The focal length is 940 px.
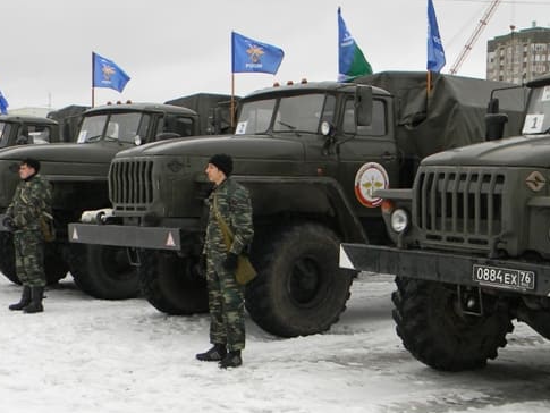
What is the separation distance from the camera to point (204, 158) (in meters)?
8.28

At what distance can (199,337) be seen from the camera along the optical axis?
8265 mm

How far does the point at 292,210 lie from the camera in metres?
8.34

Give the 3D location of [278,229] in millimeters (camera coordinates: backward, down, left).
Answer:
(-8232, 205, -32)

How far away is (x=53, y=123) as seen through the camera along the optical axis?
42.2ft

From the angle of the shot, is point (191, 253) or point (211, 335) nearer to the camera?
point (211, 335)

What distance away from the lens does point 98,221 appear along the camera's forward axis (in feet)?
29.8

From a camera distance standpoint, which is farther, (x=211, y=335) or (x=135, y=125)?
(x=135, y=125)

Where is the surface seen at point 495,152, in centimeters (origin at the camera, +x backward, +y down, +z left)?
(-580, -34, -138)

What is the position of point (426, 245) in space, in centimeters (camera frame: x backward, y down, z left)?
(-614, 26, -101)

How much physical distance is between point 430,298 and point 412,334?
289 mm

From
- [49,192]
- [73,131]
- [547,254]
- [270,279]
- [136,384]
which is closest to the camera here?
[547,254]

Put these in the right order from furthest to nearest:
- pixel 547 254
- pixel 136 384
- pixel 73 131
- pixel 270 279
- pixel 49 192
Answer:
pixel 73 131, pixel 49 192, pixel 270 279, pixel 136 384, pixel 547 254

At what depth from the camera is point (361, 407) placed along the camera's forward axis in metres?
5.77

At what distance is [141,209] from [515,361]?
3.51 metres

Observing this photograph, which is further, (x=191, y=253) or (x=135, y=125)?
(x=135, y=125)

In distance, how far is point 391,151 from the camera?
9099 millimetres

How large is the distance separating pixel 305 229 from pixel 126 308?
2708 millimetres

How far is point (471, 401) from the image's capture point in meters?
6.00

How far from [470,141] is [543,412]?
4.47 meters

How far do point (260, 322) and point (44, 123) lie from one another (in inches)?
244

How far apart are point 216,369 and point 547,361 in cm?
263

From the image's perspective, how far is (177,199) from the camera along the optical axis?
8.19m
